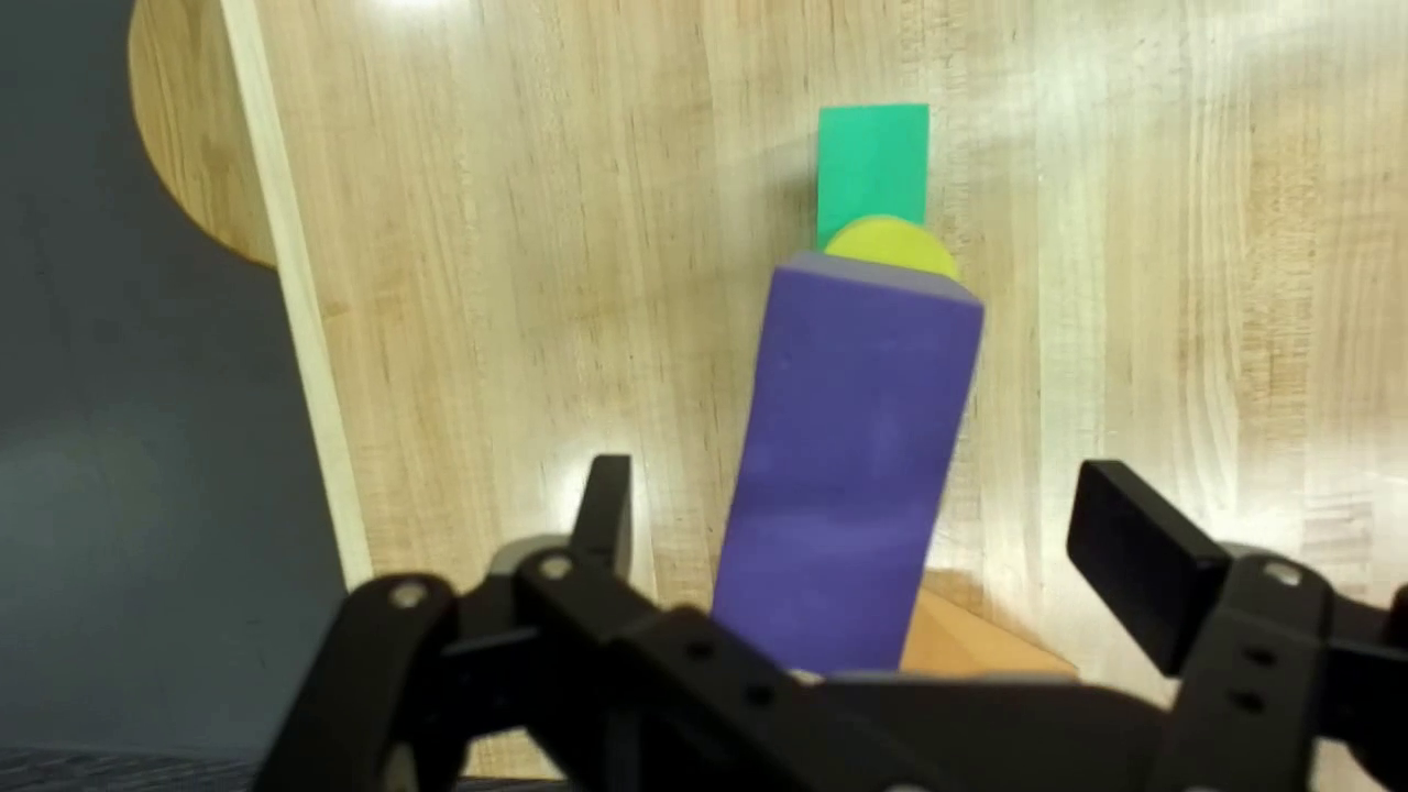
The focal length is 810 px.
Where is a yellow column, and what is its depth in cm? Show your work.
Location: (895, 243)
Opposite edges: (838, 231), (951, 255)
Size in pixels = sqrt((951 - 838)^2 + (255 - 231)^2) = 116 px
Physical size ≈ 3.0 cm
Depth = focal length * physical size / size in pixels = 810 * 3.0 / 116 = 20.9 cm
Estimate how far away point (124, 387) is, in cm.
170.2
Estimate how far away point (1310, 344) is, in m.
0.334
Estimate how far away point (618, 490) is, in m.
0.139
